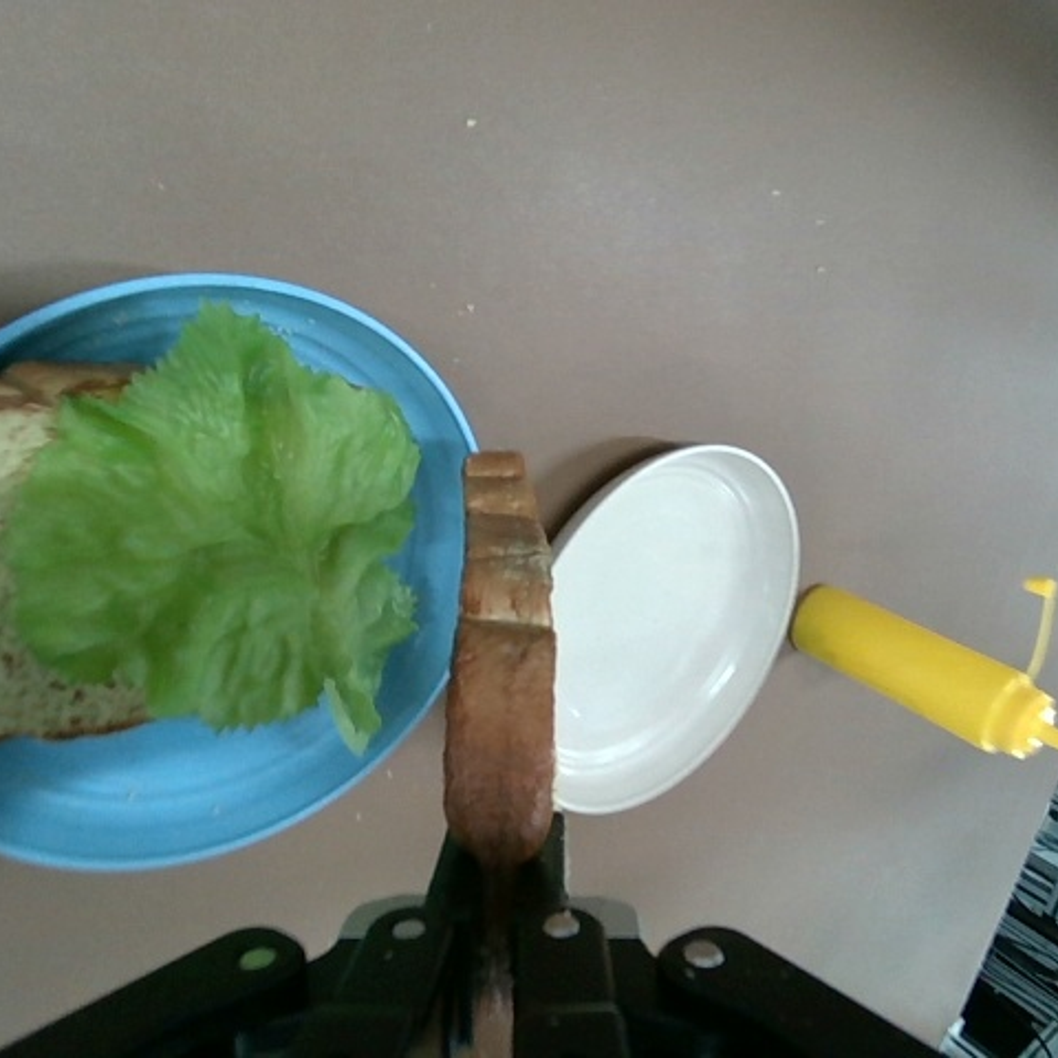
Let me know the depth of the ruffled lettuce leaf located at column 210, row 541. (in cm) Number only.
=> 24.0
Edge to edge, how wide is the ruffled lettuce leaf located at column 210, row 541, in cm? Number only.
=> 12.3
How far is the yellow squeeze bottle located at column 926, row 673 from me, looking through this camera, in cm? Number only.
=> 50.2
What depth does the camera see the blue plate located at column 135, row 799 at, in cm? Number only.
=> 30.0
What's the range from the camera to the beige plate located at column 673, row 620, in cm? Number only.
=> 48.2
